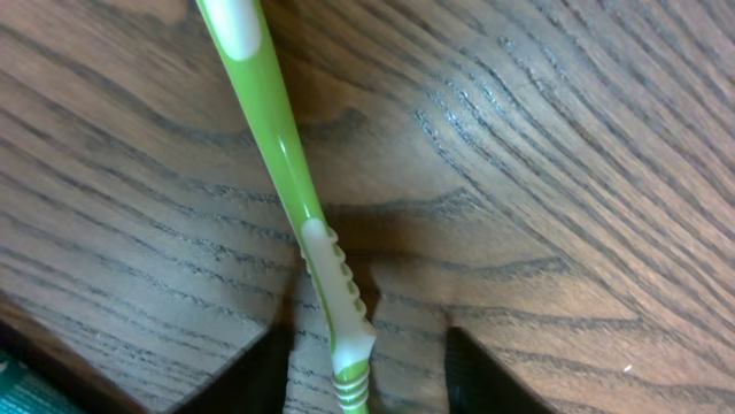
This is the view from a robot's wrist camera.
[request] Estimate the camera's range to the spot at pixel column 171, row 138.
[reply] Approx. 7.8cm.
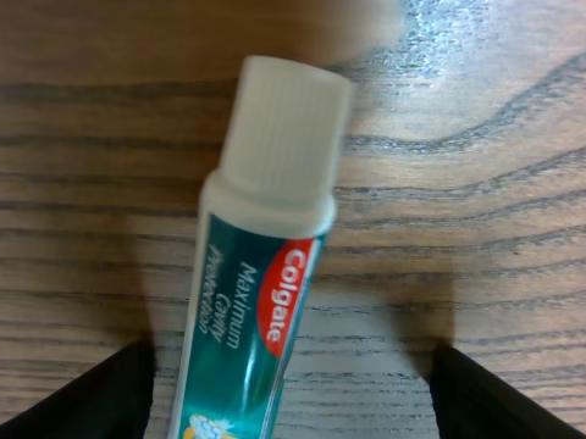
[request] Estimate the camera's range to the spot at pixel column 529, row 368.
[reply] Approx. 9.6cm.
